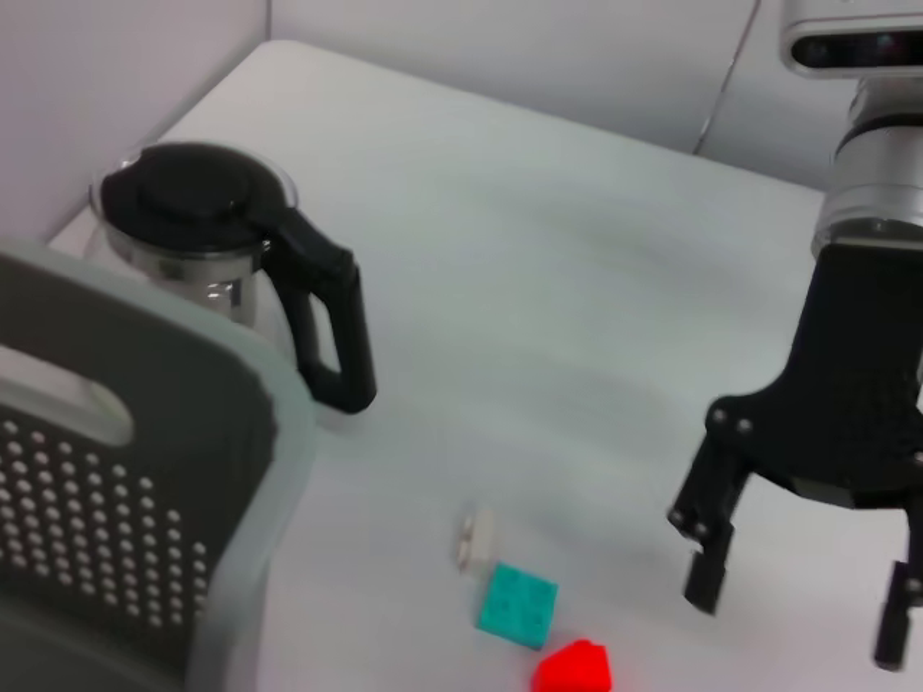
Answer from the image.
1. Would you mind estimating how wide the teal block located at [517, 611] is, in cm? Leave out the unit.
3.1
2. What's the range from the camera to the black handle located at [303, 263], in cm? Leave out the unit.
39.0
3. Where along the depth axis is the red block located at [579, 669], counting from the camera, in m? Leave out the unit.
0.374
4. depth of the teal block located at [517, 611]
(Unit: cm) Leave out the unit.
39.4
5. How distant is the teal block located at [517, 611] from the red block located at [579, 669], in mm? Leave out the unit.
37
